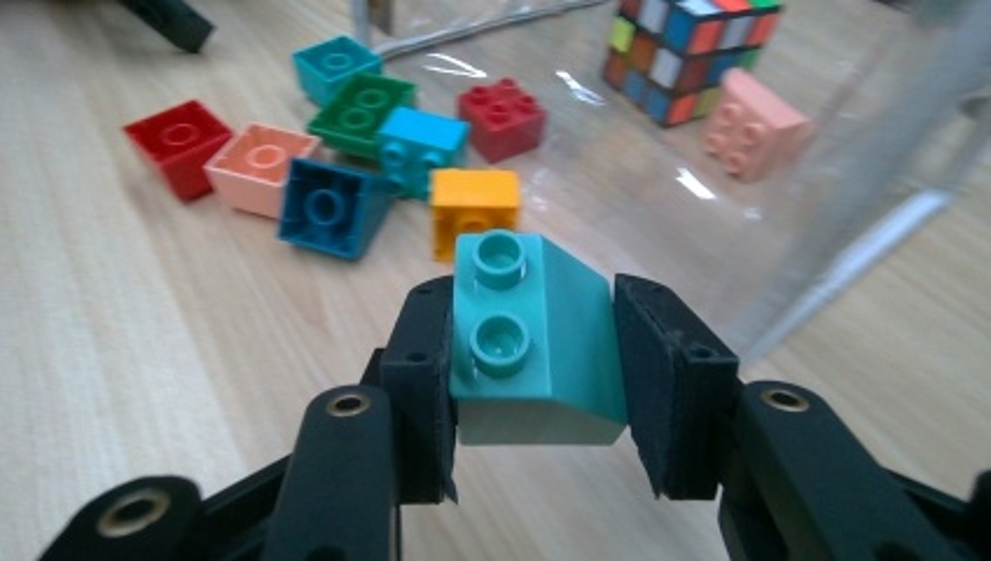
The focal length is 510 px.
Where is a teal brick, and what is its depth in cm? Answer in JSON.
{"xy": [534, 356], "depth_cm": 8.4}
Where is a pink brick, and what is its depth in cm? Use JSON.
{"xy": [758, 132], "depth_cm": 22.7}
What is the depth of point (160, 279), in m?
0.188
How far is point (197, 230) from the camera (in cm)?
20.3
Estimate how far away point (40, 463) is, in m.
0.146
